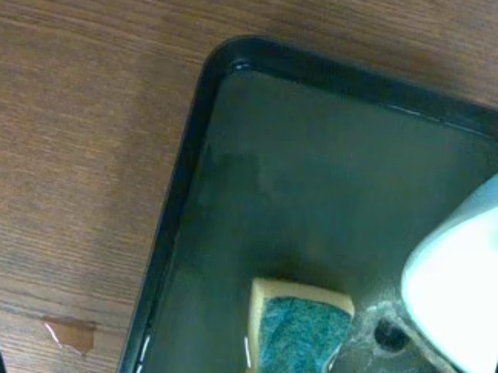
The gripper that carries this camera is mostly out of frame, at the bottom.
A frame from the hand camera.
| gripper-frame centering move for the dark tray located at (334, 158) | right: 4.6 cm; down: 4.2 cm |
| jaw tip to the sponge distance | 17.5 cm |
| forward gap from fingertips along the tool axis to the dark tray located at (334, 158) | 19.7 cm |
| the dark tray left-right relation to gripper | right |
